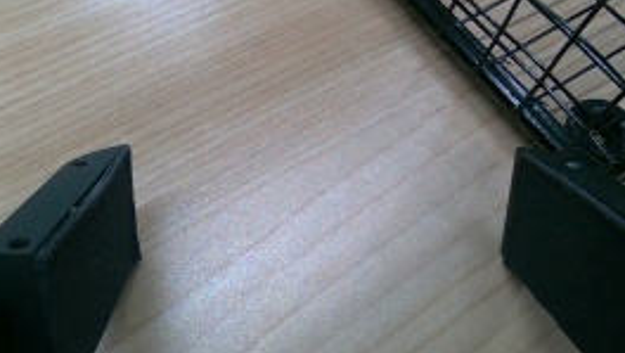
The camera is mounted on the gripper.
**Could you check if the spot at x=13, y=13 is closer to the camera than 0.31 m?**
Yes

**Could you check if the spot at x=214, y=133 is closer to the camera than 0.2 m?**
Yes

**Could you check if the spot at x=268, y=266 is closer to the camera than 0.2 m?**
Yes

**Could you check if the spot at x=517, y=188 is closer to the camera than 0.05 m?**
No

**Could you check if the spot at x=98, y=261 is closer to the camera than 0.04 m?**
No

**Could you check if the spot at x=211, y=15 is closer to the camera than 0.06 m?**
No

